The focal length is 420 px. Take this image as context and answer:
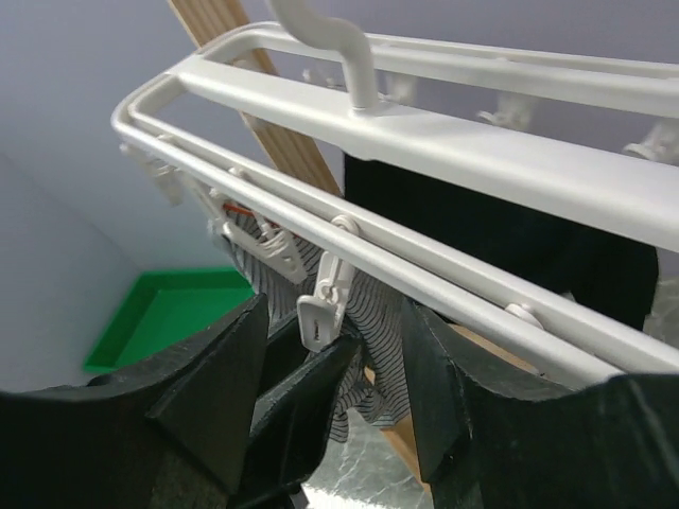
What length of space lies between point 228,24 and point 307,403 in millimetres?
295

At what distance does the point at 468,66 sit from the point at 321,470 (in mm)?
556

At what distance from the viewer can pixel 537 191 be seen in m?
0.130

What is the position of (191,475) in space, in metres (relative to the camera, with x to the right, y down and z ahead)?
(-0.030, 0.043, 0.079)

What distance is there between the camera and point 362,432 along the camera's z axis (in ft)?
1.934

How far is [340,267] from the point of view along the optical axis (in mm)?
165

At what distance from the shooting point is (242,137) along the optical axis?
59.9 cm

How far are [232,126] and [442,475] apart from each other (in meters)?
0.581

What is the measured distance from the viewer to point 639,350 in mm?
107

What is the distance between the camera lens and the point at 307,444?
0.663ft

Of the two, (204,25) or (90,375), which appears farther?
(90,375)

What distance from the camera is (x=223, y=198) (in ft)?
0.723

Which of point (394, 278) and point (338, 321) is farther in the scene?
point (338, 321)

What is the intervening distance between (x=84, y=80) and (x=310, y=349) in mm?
607

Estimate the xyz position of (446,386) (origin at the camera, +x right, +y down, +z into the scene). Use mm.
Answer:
(19, 25, 79)

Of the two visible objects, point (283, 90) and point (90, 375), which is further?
point (90, 375)

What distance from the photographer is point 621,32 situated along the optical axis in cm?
37.2
